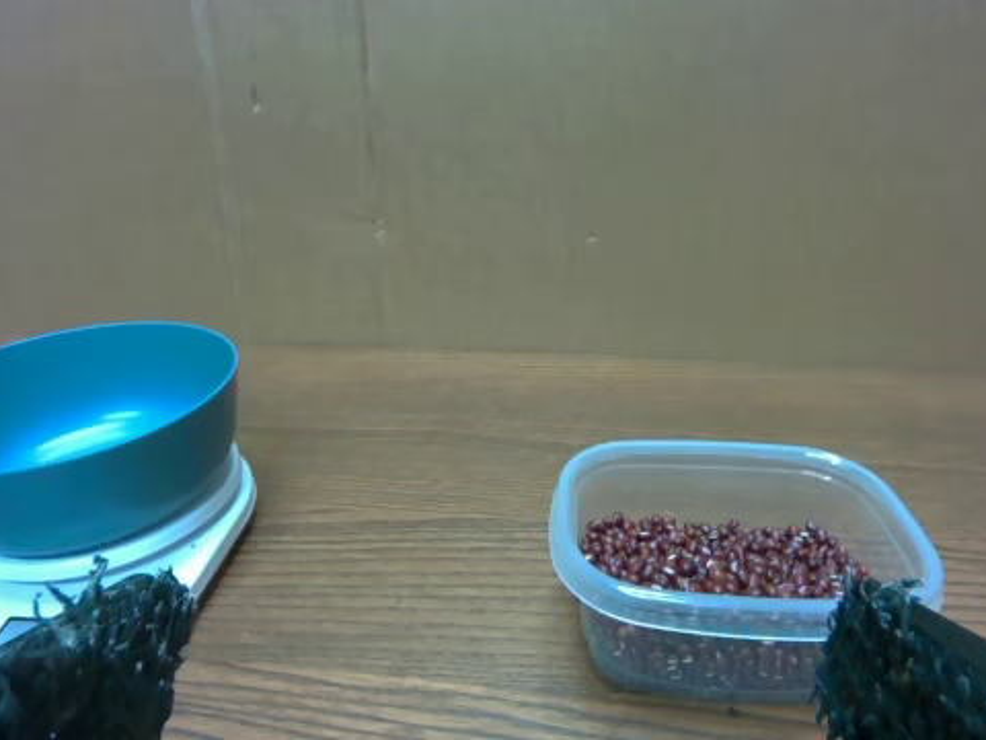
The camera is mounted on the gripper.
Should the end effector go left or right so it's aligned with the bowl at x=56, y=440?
left
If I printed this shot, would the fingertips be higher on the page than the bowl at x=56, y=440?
no
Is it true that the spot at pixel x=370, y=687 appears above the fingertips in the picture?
no
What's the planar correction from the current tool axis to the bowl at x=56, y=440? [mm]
left by 278 millimeters, down by 135 millimeters
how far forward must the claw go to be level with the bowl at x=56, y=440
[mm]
~271 millimeters
